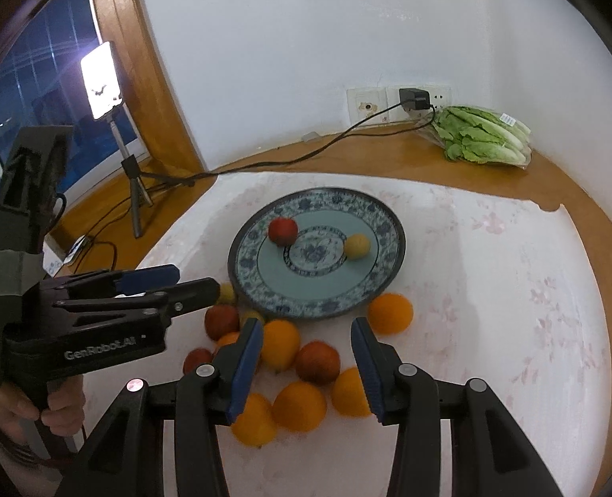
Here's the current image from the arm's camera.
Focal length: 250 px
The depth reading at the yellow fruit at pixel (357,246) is 21.8 cm.
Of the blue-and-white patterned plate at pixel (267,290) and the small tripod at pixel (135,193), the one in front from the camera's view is the blue-and-white patterned plate.
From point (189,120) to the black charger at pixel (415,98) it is 44.2 cm.
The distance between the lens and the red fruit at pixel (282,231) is 23.9 cm.
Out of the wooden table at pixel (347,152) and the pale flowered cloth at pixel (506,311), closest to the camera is the pale flowered cloth.
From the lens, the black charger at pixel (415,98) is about 37.6 cm away.
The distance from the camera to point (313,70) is 38.9 cm.
